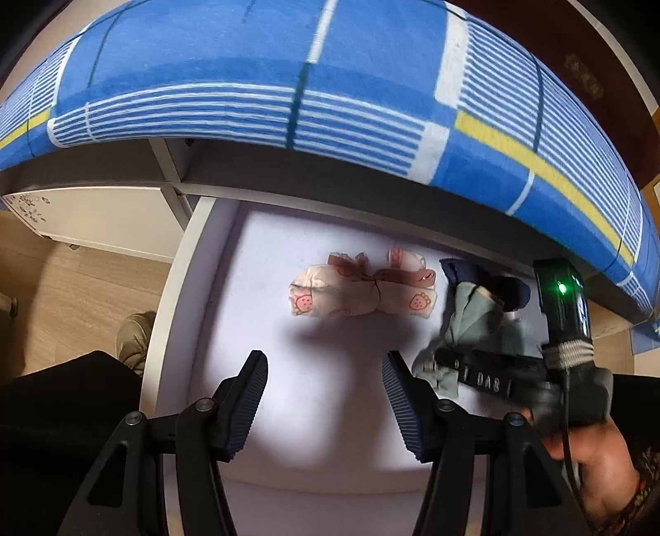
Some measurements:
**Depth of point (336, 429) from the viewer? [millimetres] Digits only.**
225

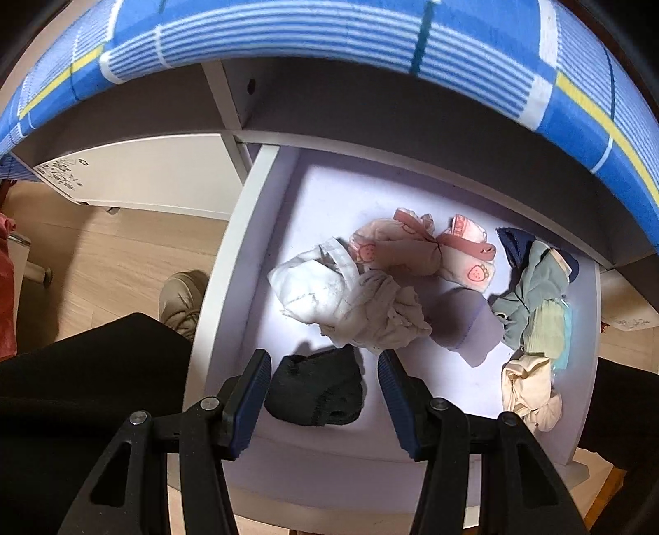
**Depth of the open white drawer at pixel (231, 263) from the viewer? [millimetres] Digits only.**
175

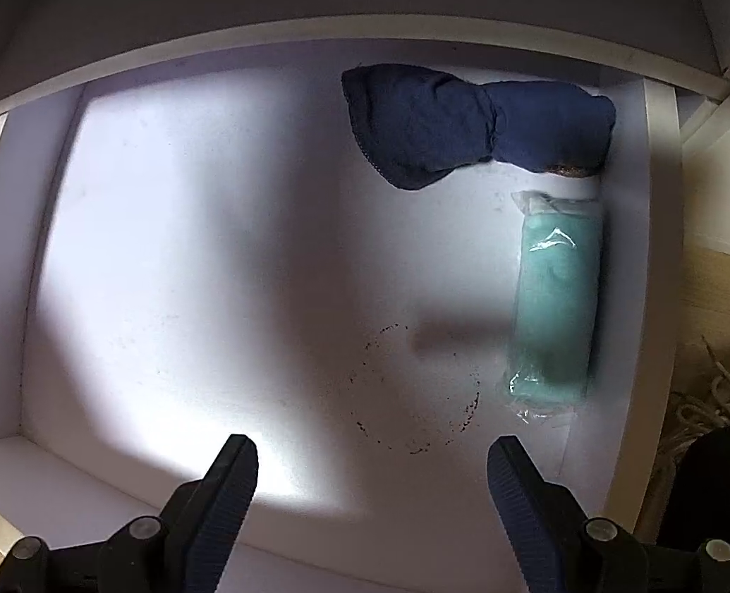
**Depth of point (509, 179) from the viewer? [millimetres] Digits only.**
216

